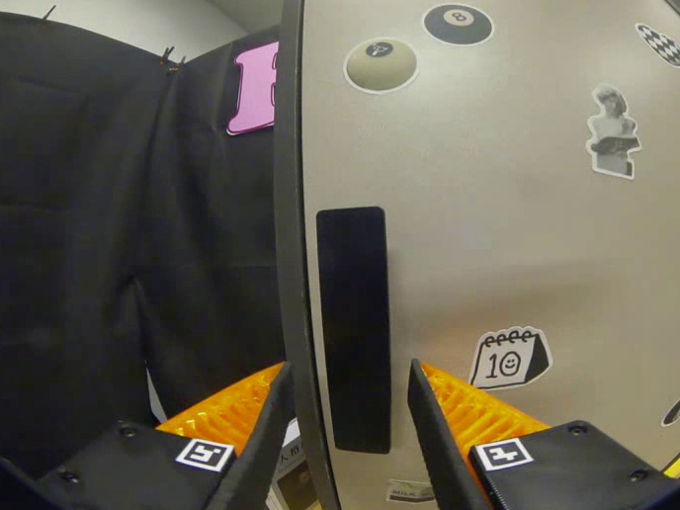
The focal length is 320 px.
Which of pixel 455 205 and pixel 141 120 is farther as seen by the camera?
pixel 141 120

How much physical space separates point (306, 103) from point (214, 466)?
8.12 inches

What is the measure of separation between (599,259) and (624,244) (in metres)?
0.020

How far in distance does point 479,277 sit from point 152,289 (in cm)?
91.1

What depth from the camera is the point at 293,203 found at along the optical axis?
7.01 inches

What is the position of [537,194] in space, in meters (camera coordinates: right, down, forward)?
(0.102, -0.035, 0.143)

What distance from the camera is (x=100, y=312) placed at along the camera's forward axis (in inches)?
28.37

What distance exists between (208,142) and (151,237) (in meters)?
0.347

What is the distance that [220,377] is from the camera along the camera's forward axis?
2.611 feet

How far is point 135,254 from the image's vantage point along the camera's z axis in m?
0.846

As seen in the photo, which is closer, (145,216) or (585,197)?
(585,197)

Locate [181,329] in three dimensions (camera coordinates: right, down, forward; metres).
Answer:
(-0.443, 0.242, 0.808)

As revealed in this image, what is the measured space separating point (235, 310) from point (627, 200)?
2.645 feet

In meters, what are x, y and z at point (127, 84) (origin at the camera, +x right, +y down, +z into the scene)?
(-0.713, -0.619, 0.742)

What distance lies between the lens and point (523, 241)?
0.147 m

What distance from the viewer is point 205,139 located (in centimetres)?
78.3

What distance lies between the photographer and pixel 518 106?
0.142m

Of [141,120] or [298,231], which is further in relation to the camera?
[141,120]

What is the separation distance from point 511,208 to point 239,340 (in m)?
0.777

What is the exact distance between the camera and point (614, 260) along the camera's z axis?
0.432ft

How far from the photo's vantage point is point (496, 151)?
0.148 meters
